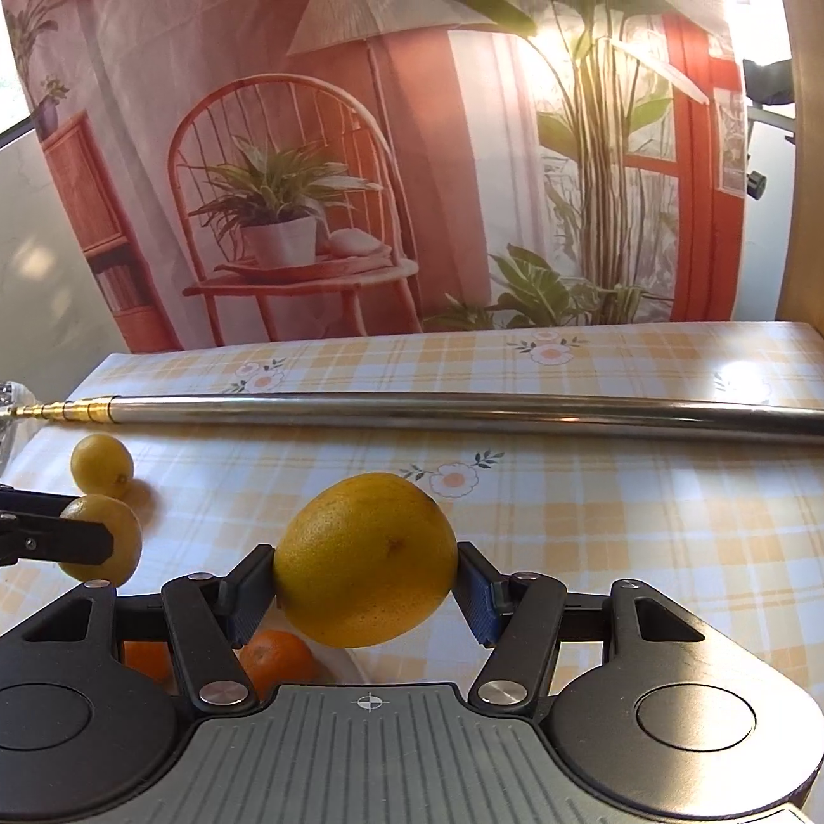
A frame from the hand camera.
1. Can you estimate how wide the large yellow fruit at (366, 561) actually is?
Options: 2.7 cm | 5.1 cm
5.1 cm
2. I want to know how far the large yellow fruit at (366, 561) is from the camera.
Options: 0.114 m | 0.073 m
0.114 m
